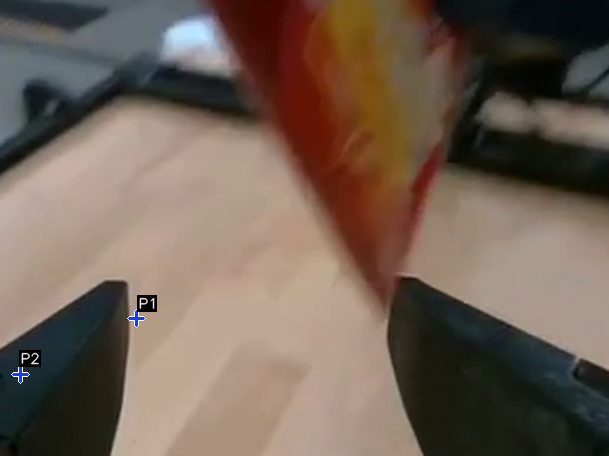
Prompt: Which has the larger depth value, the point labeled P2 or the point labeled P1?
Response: point labeled P1

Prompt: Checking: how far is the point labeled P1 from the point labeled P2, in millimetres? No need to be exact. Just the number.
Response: 386

